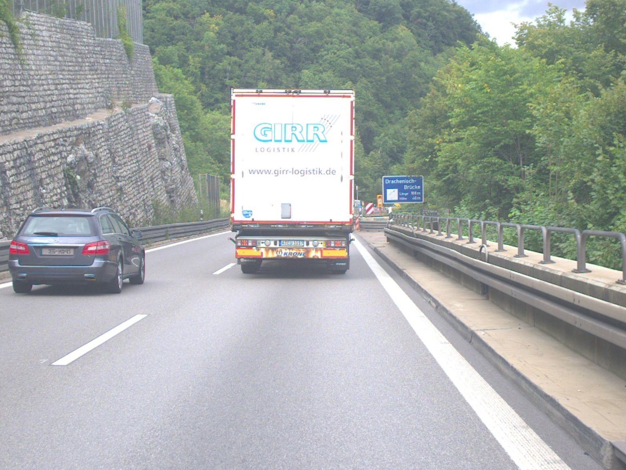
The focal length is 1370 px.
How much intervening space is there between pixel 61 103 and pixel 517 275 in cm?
3114

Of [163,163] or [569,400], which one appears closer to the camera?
[569,400]

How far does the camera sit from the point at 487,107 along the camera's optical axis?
51515 mm

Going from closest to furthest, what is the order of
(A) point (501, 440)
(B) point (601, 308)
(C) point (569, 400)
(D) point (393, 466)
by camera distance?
(D) point (393, 466)
(A) point (501, 440)
(C) point (569, 400)
(B) point (601, 308)

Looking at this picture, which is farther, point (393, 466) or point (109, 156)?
point (109, 156)

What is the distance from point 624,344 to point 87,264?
12805mm

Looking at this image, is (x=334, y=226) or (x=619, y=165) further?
(x=619, y=165)

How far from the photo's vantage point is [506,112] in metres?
51.2

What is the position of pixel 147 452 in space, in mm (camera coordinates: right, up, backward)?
(-1021, -1328, -8419)

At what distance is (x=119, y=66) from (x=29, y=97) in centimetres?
2078

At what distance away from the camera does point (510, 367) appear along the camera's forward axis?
12.8 metres

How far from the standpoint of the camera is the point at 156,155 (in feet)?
209

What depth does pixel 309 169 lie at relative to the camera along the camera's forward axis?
27420 mm

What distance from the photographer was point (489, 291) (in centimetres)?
2116

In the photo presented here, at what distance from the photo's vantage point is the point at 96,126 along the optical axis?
153 ft

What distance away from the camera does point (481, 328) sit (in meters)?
15.6

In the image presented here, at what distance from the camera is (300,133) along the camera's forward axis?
2739cm

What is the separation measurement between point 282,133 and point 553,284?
47.6ft

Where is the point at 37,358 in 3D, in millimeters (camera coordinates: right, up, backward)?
(-2721, -1206, -13502)

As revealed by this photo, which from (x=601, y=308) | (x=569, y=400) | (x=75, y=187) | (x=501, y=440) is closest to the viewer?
(x=501, y=440)

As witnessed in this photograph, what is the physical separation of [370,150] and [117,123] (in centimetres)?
2521

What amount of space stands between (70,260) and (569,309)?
10.8 m

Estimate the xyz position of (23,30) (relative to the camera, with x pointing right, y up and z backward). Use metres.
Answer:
(-8.75, 6.15, -41.25)
